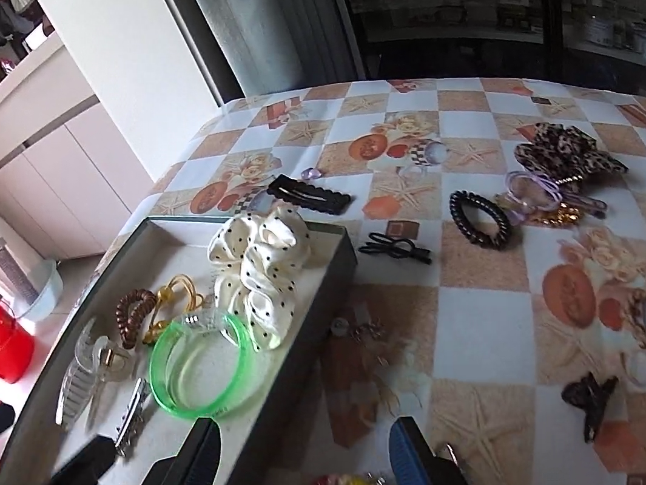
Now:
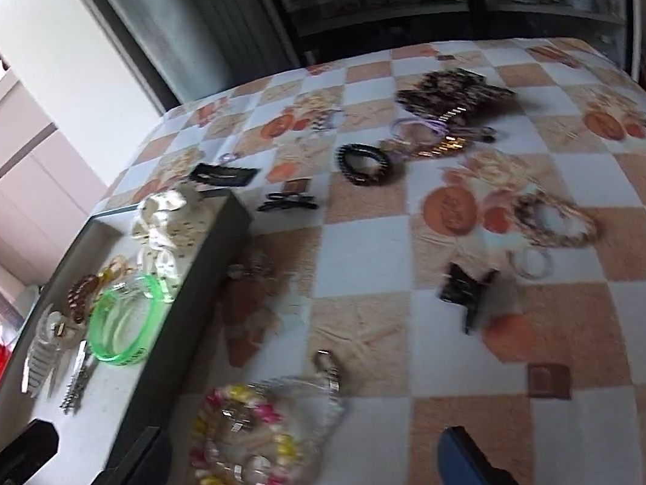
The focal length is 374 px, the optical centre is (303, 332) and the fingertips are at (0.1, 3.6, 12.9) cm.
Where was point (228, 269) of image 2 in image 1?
[332, 323]
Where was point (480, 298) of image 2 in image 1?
[604, 409]
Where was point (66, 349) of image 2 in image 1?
[113, 380]
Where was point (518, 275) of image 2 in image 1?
[629, 380]
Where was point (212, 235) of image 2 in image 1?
[325, 284]
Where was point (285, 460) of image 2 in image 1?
out of view
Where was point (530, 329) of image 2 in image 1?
[633, 438]
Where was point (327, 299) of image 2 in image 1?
[449, 382]
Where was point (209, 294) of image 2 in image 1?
[311, 353]
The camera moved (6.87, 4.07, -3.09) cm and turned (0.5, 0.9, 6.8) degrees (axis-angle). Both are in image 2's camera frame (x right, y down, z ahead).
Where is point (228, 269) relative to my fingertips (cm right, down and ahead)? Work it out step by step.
Same point in image 1: (332, 323)
Lens distortion: small
Without the rotation = (332, 323) rotated by (-0.5, -0.9, -6.8) degrees = (325, 323)
Shift in x = 325 - 228 = 97 px
Pixels from centre = 325 - 303 = 22 px
Depth = (focal length * move right - pixels from centre * move ahead) / shift = (374 * 6.87 - 22 * (-3.09)) / 97 = (2569.38 - (-67.98)) / 97 = 2637.36 / 97 = 27.2 cm
Right of the camera = (x - centre x) * depth / focal length = (228 - 303) * 27.2 / 374 = -5.5 cm
Down from the camera = (y - centre y) * depth / focal length = (269 - 332) * 27.2 / 374 = -4.6 cm
From the fingertips = (right, down, depth) - fingertips = (-5.5, -4.6, 27.2) - (0.1, 3.6, 12.9) = (-5.6, -8.2, 14.3) cm
Between the fingers? no
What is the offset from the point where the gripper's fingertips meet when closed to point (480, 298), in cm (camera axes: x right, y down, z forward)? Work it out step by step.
Same point in image 1: (604, 409)
Lens distortion: too large to triangulate
Depth by eye: about 18.4 cm
Right of the camera: about 9.5 cm
Down from the camera: about -1.8 cm
From the fingertips = (right, down, depth) - fingertips = (9.5, -1.8, 18.4) - (0.1, 3.6, 12.9) = (9.4, -5.4, 5.5) cm
Between the fingers? no
